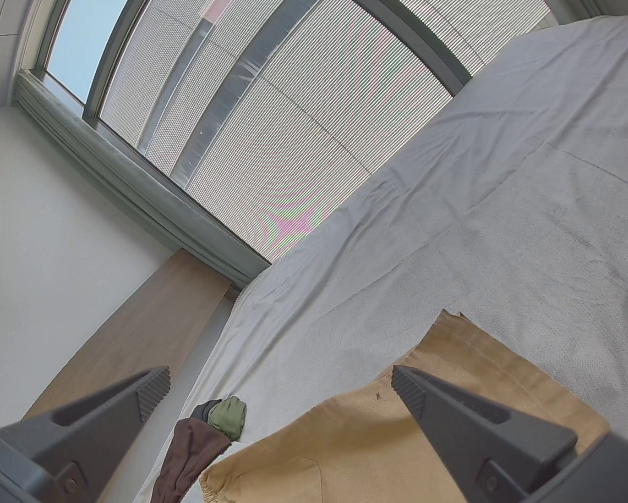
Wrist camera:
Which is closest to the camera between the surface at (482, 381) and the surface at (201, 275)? surface at (482, 381)
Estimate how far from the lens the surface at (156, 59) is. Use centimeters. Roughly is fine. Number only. 90
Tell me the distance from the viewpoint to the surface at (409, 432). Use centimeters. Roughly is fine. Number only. 20
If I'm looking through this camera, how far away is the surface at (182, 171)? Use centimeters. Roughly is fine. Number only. 123
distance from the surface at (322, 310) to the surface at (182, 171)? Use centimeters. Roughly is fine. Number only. 121
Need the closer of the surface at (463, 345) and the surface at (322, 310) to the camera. surface at (463, 345)
